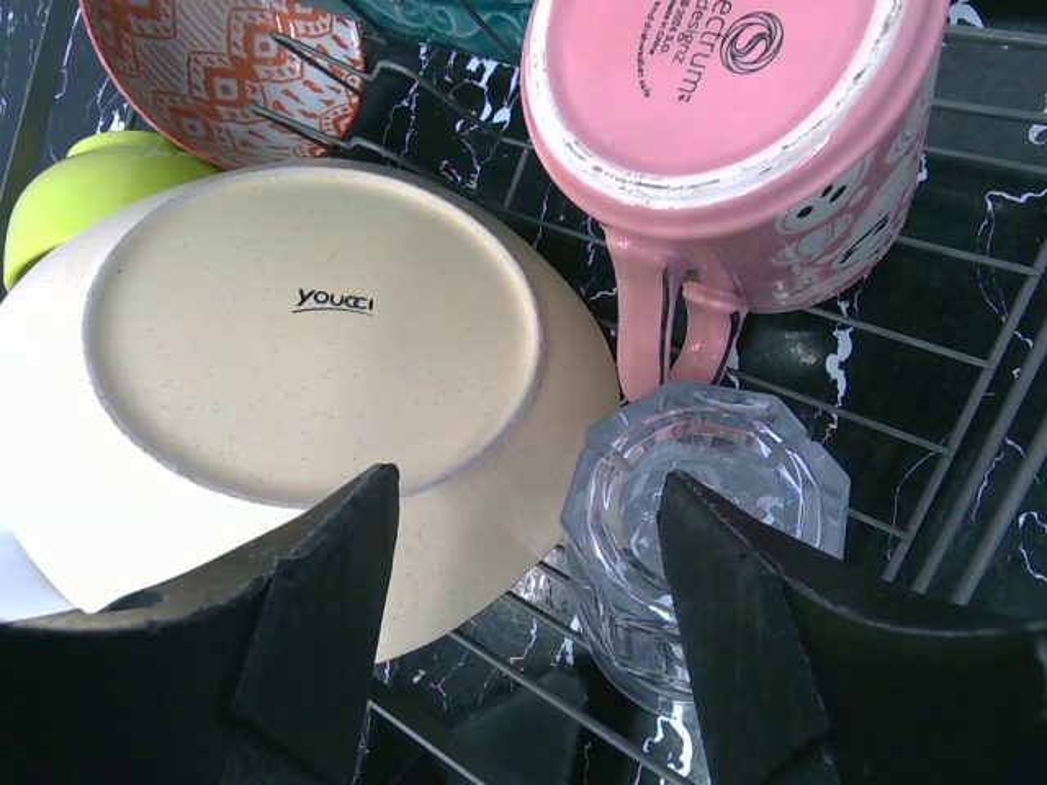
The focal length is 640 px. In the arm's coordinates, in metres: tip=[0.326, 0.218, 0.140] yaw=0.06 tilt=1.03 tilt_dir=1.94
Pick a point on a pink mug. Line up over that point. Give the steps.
Pink mug: pixel (740, 139)
Going straight down, the gripper lands at: (667, 469)
Error right in the image ≈ 0.053 m
Error up in the image ≈ 0.066 m
Image right, in the arm's axes = (cos(yaw), sin(yaw)) = (cos(0.06), sin(0.06)) = (0.998, 0.060)
Image up, in the arm's axes = (-sin(yaw), cos(yaw)) = (-0.060, 0.998)
Move = error right · image right + error up · image up = 0.053 · (0.998, 0.060) + 0.066 · (-0.060, 0.998) = (0.049, 0.069) m
New position = tip + move = (0.326, 0.218) + (0.049, 0.069) = (0.375, 0.287) m
Distance to move = √(0.049² + 0.069²) = 0.085 m
Lined up before the move (within 0.02 m)? 0.085 ≥ 0.02, so no
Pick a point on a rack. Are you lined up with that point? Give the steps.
Rack: pixel (939, 548)
Going straight down, the gripper lands at: (667, 469)
Error right in the image ≈ 0.096 m
Error up in the image ≈ -0.028 m
Image right, in the arm's axes = (cos(yaw), sin(yaw)) = (cos(0.06), sin(0.06)) = (0.998, 0.060)
Image up, in the arm's axes = (-sin(yaw), cos(yaw)) = (-0.060, 0.998)
Move = error right · image right + error up · image up = 0.096 · (0.998, 0.060) + (-0.028) · (-0.060, 0.998) = (0.097, -0.022) m
New position = tip + move = (0.326, 0.218) + (0.097, -0.022) = (0.423, 0.196) m
Distance to move = √(0.097² + (-0.022)²) = 0.099 m
Lined up (within 0.02 m)? 0.099 ≥ 0.02, so no
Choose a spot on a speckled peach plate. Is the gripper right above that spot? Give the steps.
Speckled peach plate: pixel (264, 334)
Going straight down, the gripper lands at: (667, 469)
Error right in the image ≈ -0.087 m
Error up in the image ≈ 0.042 m
Image right, in the arm's axes = (cos(yaw), sin(yaw)) = (cos(0.06), sin(0.06)) = (0.998, 0.060)
Image up, in the arm's axes = (-sin(yaw), cos(yaw)) = (-0.060, 0.998)
Move = error right · image right + error up · image up = -0.087 · (0.998, 0.060) + 0.042 · (-0.060, 0.998) = (-0.089, 0.037) m
New position = tip + move = (0.326, 0.218) + (-0.089, 0.037) = (0.237, 0.255) m
Distance to move = √((-0.089)² + 0.037²) = 0.096 m
Lined up (within 0.02 m)? 0.096 ≥ 0.02, so no
